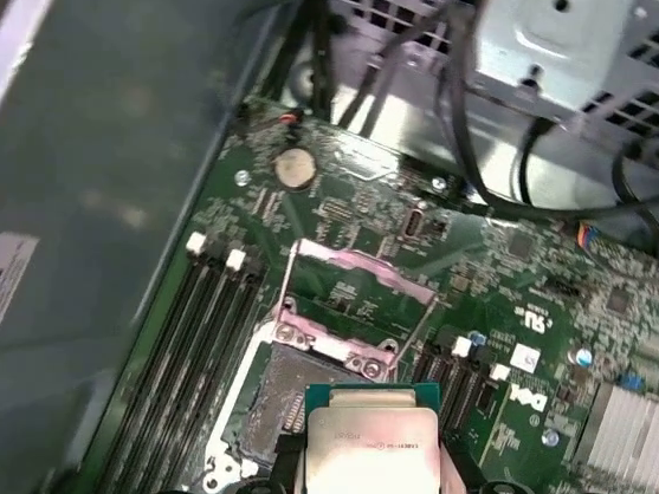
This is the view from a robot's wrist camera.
### checking depth order, the chip located at (369, 472) or the socket located at (288, 407) nearer the camera?
Measured from the camera, the closer of the chip located at (369, 472) and the socket located at (288, 407) is the chip.

### Is the spot at (5, 218) farther from the camera than the spot at (191, 318), or is it the other way around?
Of the spot at (5, 218) and the spot at (191, 318), the camera is farther from the spot at (191, 318).

### I want to know how far the cover located at (344, 300) is from the camera. Give it in cm.
The cover located at (344, 300) is at a depth of 23.7 cm.

### Estimate the distance from the camera to the spot at (116, 227). Give it in cm.
From the lens, the spot at (116, 227) is about 17.9 cm away.

### I'm wondering how far the spot at (414, 344) is from the spot at (309, 89). Give it in cm.
Measured in 3D, the distance from the spot at (309, 89) to the spot at (414, 344) is 15.1 cm.

